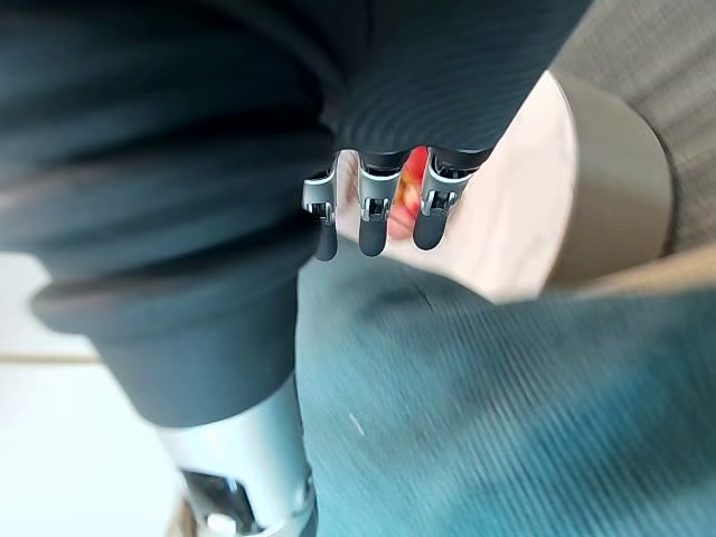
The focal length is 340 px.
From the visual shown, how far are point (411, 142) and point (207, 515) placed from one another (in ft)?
0.320

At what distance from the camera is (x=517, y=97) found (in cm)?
7.4

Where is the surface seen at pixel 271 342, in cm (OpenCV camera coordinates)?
(-1.6, 1.2, 6.8)

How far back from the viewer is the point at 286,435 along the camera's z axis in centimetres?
7.8

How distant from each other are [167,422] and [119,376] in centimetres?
1.3

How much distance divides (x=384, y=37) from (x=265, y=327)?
5.2 cm

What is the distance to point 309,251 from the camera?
6.5 cm

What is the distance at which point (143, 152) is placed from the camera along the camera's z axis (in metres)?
0.042

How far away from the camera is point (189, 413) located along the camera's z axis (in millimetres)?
66

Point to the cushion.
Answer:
[503, 413]

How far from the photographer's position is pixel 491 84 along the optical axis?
2.59 inches

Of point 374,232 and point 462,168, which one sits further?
point 374,232

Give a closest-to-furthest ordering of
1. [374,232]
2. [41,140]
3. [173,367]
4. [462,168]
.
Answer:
[41,140] → [173,367] → [462,168] → [374,232]

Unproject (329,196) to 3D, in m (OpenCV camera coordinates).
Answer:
(-0.009, -0.038, 0.149)

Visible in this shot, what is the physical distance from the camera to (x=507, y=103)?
7.4 cm

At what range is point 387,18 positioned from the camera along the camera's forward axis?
1.88 inches

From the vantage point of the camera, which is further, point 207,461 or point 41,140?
point 207,461

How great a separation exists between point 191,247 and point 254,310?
0.016 m
